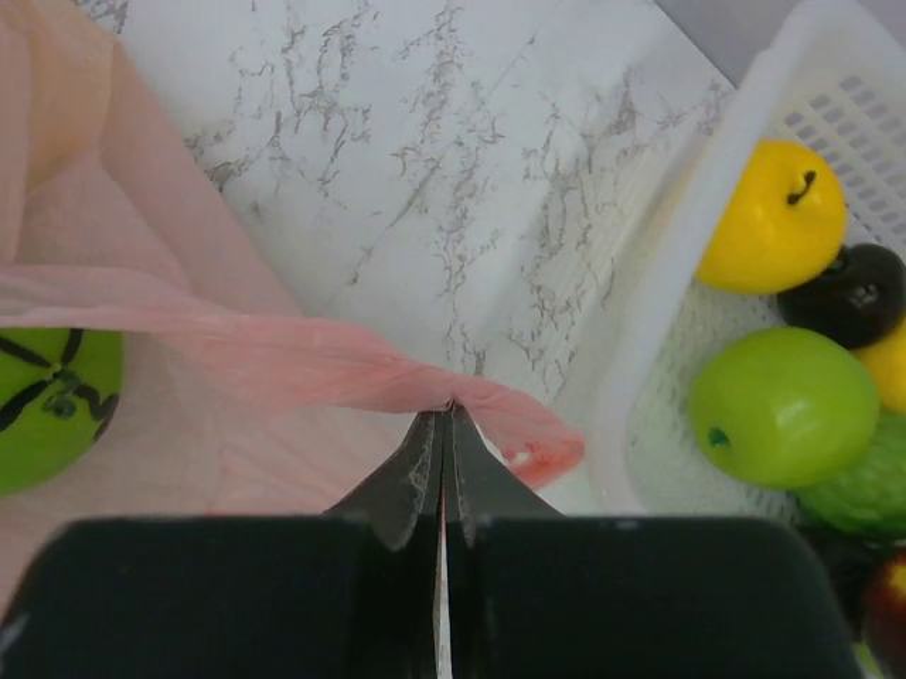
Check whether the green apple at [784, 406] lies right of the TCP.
Yes.
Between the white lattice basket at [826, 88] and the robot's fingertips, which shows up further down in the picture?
In the picture, the robot's fingertips appear further down.
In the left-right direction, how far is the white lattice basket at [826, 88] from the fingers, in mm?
189 mm right, approximately.
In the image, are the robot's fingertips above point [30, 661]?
Yes.
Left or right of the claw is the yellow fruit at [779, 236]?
Right for the yellow fruit at [779, 236].
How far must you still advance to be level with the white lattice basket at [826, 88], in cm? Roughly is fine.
Close to 19 cm.
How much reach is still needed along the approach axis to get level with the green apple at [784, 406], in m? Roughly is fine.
The green apple at [784, 406]: 0.06 m.
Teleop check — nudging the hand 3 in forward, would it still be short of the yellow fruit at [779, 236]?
Yes.
